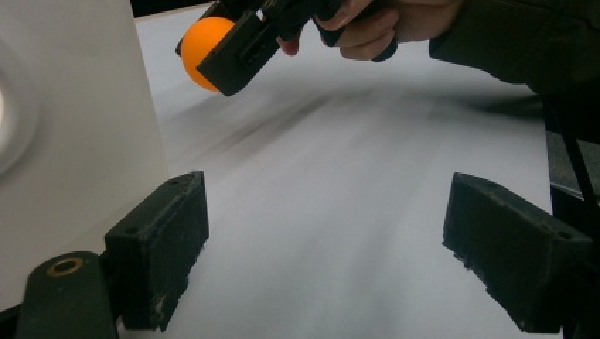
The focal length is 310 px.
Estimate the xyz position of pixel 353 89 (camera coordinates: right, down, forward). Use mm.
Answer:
(52, -79, 301)

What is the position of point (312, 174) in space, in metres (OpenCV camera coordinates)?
(0.008, 0.003, 0.199)

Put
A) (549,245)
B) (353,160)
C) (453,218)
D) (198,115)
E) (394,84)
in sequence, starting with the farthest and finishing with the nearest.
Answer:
1. (394,84)
2. (198,115)
3. (353,160)
4. (453,218)
5. (549,245)

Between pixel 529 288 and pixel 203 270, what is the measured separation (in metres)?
0.122

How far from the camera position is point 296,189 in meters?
0.187

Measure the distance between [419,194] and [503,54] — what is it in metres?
0.147

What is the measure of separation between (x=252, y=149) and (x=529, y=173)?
0.196m

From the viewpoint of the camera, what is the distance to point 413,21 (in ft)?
0.743

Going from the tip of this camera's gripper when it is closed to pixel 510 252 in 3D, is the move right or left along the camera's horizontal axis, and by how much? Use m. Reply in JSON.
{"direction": "right", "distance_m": 0.042}

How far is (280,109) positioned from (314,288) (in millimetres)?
165

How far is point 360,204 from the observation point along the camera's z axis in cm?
18.1

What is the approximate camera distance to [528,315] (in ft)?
0.230

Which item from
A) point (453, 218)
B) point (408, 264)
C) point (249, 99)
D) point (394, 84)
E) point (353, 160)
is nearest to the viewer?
point (453, 218)

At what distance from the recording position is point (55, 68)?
0.094 m

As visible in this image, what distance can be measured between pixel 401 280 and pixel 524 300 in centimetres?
7.5

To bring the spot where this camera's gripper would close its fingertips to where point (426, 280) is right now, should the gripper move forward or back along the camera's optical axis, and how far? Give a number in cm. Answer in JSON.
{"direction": "forward", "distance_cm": 3.0}

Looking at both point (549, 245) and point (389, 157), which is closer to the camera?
point (549, 245)

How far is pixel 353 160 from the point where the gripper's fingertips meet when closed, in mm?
104

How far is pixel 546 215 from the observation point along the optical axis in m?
0.073

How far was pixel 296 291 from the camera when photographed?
0.445 feet

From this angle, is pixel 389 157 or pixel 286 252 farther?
pixel 389 157

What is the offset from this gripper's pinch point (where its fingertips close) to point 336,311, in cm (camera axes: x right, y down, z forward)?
(0.6, 5.3, 1.6)

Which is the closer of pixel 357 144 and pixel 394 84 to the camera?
pixel 357 144

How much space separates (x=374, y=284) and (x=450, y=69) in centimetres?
30.9

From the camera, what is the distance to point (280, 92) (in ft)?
0.939

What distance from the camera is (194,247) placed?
0.257ft

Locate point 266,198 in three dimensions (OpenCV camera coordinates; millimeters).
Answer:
(-20, 17, 179)
